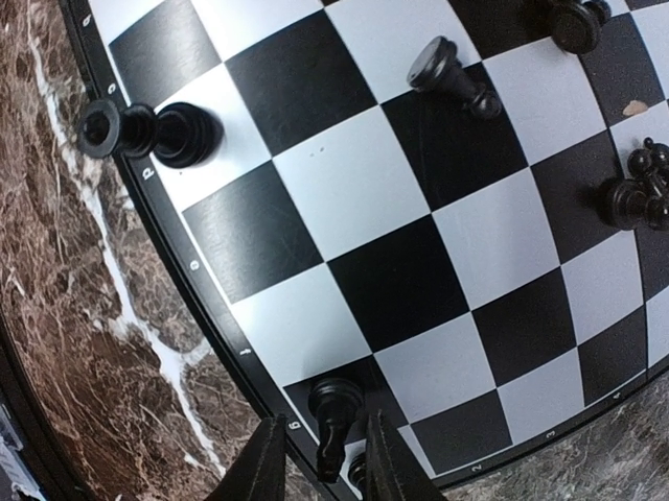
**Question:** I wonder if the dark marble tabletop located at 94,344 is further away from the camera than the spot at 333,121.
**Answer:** yep

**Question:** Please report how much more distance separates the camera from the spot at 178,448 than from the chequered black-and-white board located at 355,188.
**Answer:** roughly 5.2 centimeters

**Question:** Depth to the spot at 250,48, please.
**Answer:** roughly 8.6 centimeters

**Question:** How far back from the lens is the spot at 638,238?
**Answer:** roughly 8.6 centimeters

